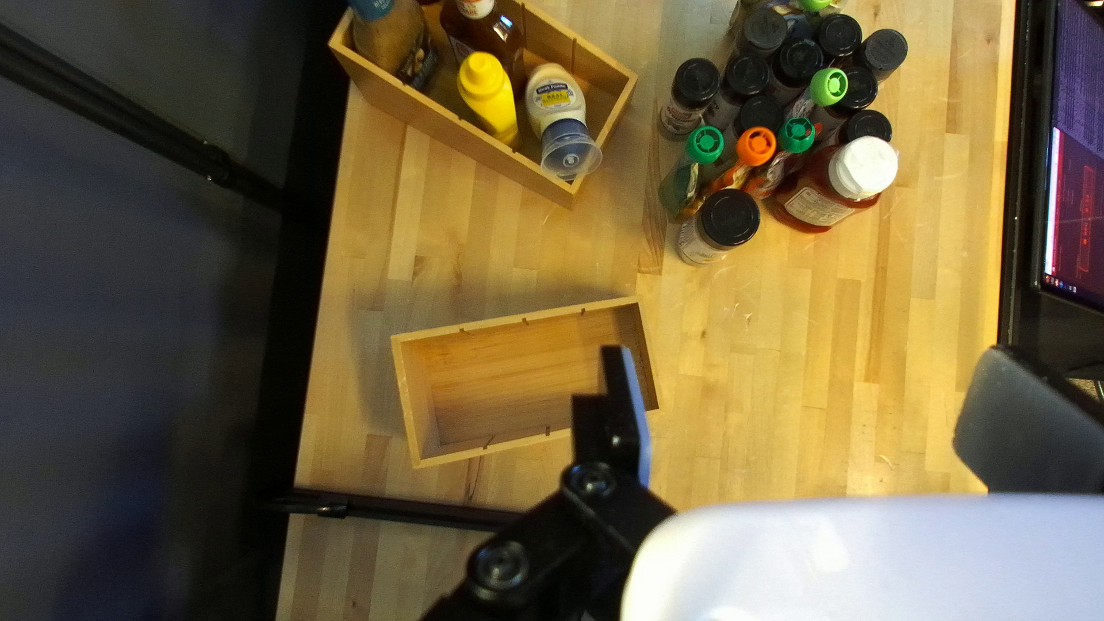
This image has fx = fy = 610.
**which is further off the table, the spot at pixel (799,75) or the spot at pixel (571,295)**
spot at pixel (799,75)

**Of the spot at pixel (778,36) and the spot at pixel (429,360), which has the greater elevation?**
spot at pixel (778,36)

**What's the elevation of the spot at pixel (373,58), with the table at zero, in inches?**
4.6

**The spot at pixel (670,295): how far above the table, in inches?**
0.0

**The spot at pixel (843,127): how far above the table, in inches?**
3.7

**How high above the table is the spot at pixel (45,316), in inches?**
6.6

